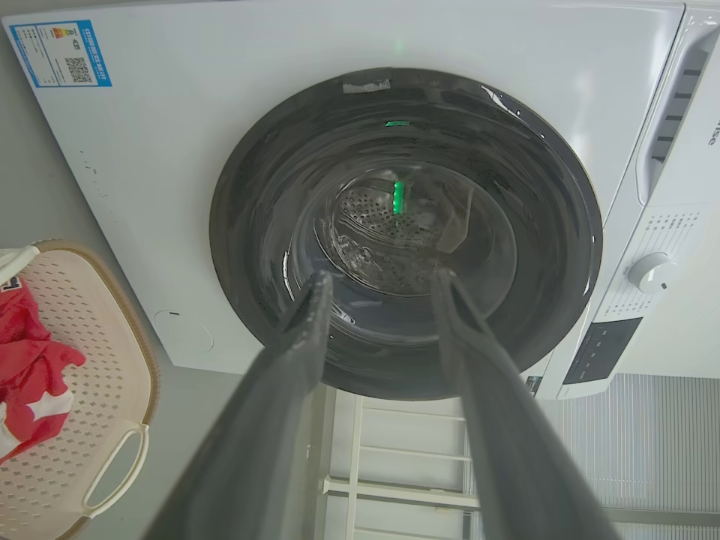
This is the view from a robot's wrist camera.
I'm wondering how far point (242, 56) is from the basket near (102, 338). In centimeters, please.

40 cm.

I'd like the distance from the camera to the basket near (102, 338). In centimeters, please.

51 cm.

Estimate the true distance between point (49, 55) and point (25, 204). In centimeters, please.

19 cm.

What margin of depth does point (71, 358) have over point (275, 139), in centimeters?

11 cm.

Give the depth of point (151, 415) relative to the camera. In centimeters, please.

53 cm.

